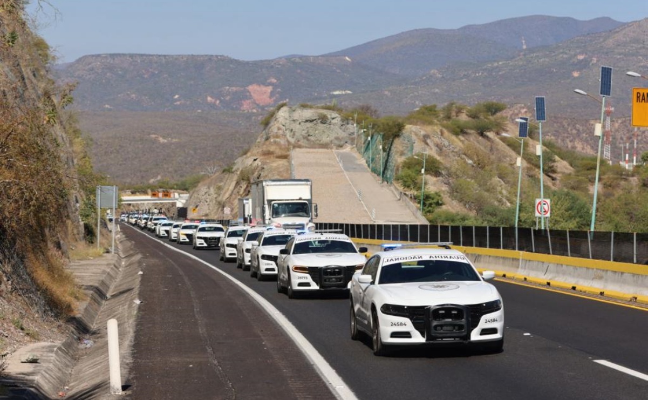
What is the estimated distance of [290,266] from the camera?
73.5ft

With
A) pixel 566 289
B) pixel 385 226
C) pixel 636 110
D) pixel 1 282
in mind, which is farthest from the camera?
pixel 385 226

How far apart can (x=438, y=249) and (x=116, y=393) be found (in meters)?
6.10

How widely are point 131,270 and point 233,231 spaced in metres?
6.58

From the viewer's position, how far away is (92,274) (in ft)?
100

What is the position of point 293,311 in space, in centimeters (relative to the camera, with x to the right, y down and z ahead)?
(-61, 221, 1936)

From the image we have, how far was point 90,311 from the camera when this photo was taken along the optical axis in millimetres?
20625

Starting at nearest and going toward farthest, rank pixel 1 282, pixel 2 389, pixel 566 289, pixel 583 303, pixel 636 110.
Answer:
1. pixel 2 389
2. pixel 1 282
3. pixel 583 303
4. pixel 566 289
5. pixel 636 110

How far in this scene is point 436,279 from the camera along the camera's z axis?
13977 mm

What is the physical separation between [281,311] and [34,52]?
27977 millimetres

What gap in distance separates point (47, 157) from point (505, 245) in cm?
1992

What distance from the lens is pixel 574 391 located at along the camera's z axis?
1037 cm

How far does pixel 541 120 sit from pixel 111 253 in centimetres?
2880

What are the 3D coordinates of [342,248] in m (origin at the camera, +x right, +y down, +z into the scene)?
(0.46, 1.19, 23.91)

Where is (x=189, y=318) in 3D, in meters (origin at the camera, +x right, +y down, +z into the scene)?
(-2.51, 2.22, 18.25)

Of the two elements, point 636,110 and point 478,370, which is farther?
point 636,110

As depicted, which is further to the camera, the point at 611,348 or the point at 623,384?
the point at 611,348

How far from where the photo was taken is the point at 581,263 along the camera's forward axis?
2462 centimetres

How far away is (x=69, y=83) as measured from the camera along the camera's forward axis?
4744 centimetres

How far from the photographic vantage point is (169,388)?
11000 millimetres

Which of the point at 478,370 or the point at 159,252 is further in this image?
the point at 159,252

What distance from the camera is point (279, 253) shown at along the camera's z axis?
24.0 m

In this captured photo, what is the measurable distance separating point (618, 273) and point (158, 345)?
1216cm
